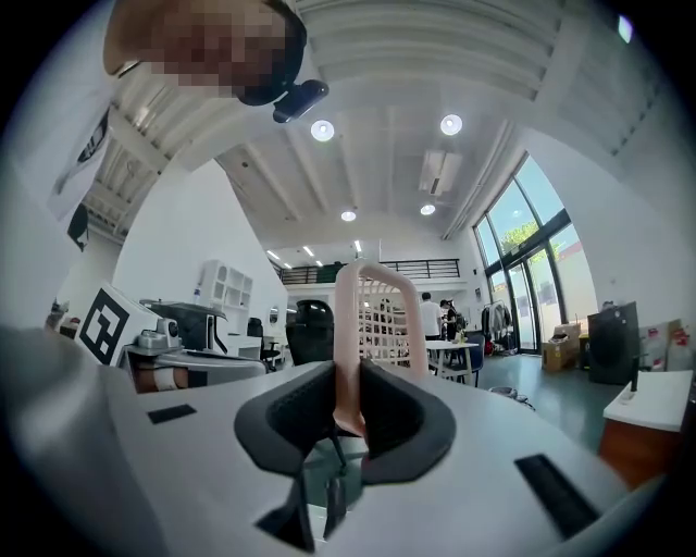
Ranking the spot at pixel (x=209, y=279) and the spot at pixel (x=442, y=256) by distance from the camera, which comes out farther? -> the spot at pixel (x=442, y=256)
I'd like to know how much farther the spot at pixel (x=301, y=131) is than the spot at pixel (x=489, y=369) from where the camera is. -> 1.05 m
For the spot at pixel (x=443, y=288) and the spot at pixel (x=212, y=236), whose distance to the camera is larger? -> the spot at pixel (x=443, y=288)
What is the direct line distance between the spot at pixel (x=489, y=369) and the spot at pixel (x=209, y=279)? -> 5.58 m
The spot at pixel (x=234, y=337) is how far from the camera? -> 2.19 m
